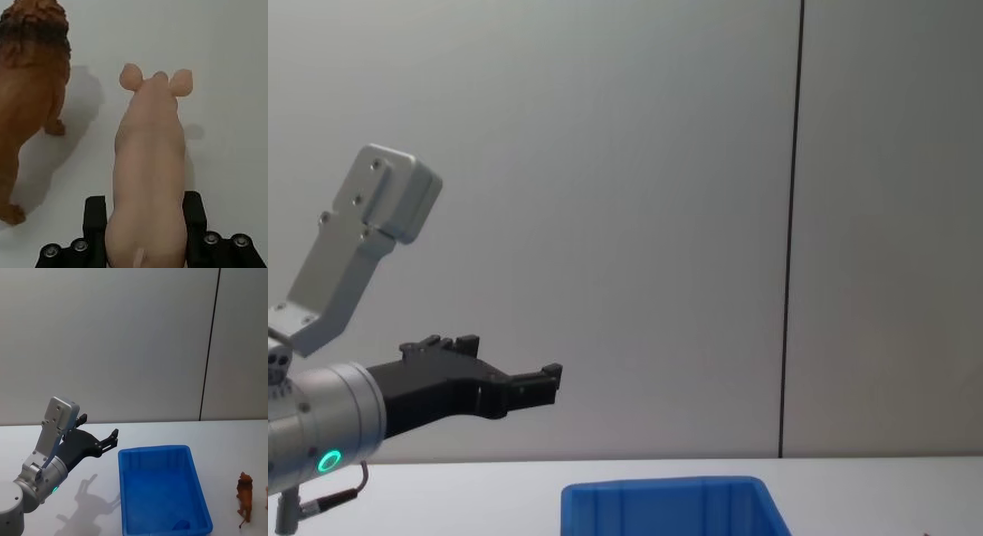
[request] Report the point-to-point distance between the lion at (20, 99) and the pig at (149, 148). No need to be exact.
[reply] About 56 millimetres.
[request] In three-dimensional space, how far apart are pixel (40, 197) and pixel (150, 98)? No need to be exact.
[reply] About 71 millimetres.
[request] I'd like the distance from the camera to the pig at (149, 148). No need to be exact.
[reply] About 168 millimetres.
